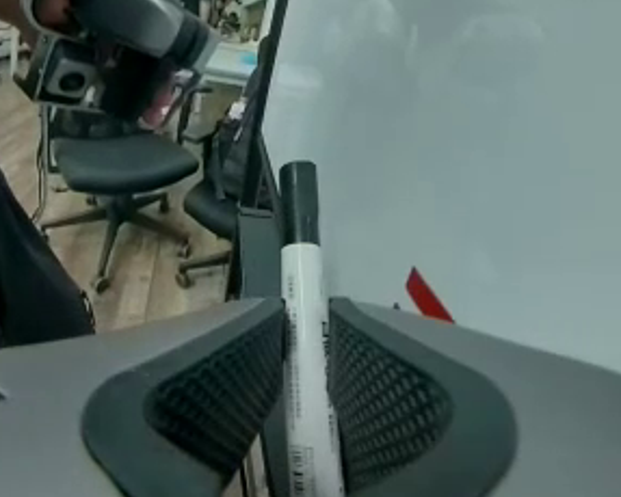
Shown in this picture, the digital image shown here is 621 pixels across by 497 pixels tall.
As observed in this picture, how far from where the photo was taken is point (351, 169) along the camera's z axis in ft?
0.698

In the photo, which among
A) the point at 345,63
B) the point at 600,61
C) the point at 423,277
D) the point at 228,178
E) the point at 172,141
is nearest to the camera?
the point at 600,61

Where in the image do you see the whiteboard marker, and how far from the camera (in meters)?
[306,338], 0.124 meters

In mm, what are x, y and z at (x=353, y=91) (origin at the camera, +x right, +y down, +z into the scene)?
(31, -107, 208)

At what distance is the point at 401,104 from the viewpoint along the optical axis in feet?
0.507

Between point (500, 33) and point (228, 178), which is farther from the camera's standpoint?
point (228, 178)

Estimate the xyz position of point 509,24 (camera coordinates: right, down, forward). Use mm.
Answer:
(72, -73, 85)

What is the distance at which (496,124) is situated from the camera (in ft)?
0.325

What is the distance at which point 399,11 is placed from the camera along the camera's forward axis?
0.148 m

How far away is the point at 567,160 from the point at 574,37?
36 mm

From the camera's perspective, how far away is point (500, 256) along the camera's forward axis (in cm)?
10.2

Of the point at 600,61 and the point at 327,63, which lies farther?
the point at 327,63

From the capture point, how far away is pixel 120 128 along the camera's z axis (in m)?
1.330

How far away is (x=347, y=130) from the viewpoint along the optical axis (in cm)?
21.9

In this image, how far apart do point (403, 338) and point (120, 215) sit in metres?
1.632

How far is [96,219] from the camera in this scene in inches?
57.24

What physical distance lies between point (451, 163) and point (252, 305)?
9.2 cm

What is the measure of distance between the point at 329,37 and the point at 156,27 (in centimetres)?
19.0
